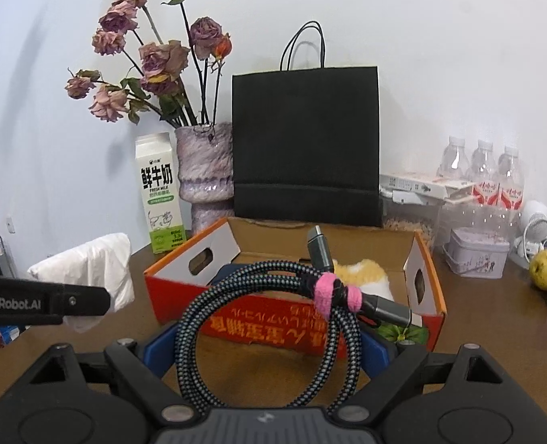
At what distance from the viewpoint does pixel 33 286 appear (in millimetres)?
90

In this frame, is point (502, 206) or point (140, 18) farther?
point (140, 18)

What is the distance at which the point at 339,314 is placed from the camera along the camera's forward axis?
0.390 feet

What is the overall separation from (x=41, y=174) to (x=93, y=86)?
2.046 ft

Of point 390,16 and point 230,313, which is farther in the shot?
point 390,16

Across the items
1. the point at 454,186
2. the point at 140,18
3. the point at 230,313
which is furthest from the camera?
the point at 140,18

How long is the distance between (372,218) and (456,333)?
228mm

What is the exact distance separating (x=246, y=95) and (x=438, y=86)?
0.36 m

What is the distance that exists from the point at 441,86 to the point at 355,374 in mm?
562

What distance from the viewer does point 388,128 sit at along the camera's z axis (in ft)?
1.72

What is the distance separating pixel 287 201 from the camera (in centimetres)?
50.9

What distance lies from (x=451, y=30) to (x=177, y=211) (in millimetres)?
654

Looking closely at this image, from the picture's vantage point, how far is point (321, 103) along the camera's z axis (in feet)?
1.45

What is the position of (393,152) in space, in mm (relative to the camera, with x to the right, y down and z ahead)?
(230, -138, 535)

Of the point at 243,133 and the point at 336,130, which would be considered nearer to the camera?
the point at 336,130

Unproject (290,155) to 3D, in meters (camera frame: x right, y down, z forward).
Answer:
(0.029, -0.111, 0.486)

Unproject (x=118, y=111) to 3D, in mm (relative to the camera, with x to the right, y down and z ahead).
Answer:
(-274, -207, 459)

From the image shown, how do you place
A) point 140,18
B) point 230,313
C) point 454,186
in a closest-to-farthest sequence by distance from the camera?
1. point 230,313
2. point 454,186
3. point 140,18

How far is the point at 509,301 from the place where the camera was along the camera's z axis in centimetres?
33.6

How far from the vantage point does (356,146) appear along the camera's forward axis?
44.0 cm

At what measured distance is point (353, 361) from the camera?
10.8 centimetres

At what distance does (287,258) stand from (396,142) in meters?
0.30

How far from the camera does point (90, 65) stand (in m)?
0.67
